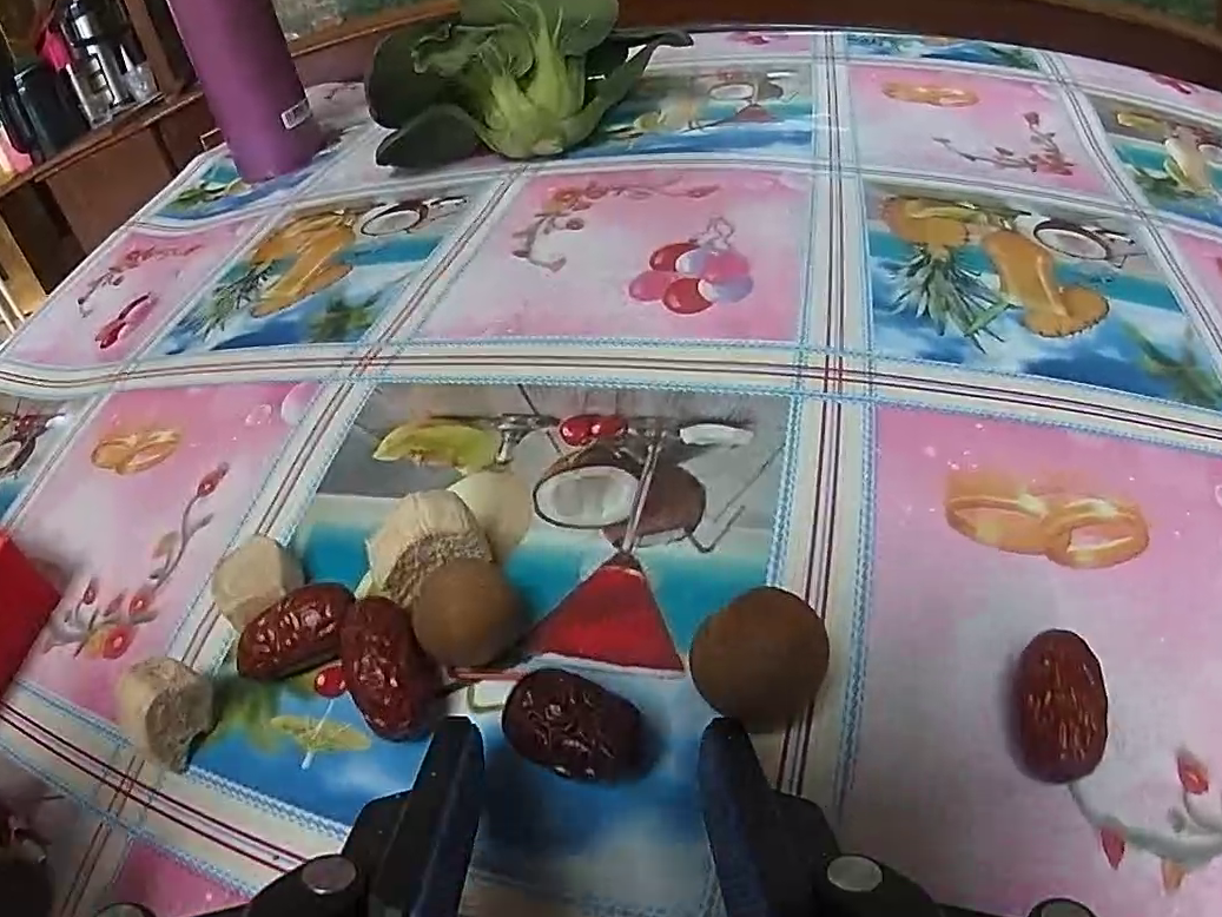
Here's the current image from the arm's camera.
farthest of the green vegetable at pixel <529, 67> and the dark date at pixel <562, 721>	the green vegetable
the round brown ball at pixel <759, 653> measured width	0.9 inches
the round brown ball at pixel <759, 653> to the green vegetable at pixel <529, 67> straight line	11.3 inches
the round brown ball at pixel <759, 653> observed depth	4.5 inches
